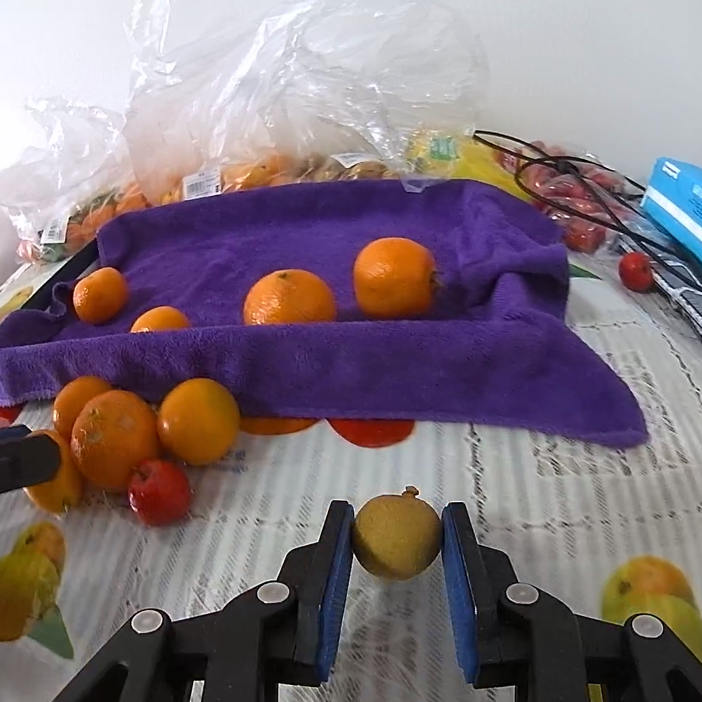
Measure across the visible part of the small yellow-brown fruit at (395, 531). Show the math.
Real size ≈ 2.4 cm
Endpoints: (384, 494), (410, 579)
Size in pixels = √((410 - 384)² + (579 - 494)²) = 89 px
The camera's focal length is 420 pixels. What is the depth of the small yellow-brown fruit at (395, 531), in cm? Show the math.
Depth = focal length × real size / size in pixels = 420 × 2.4 / 89 = 11.3 cm
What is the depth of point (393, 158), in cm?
26.8
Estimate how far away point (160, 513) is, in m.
0.127
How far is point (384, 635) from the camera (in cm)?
11.2
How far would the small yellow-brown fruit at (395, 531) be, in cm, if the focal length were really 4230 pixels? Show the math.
Depth = focal length × real size / size in pixels = 4230 × 2.4 / 89 = 114.1 cm
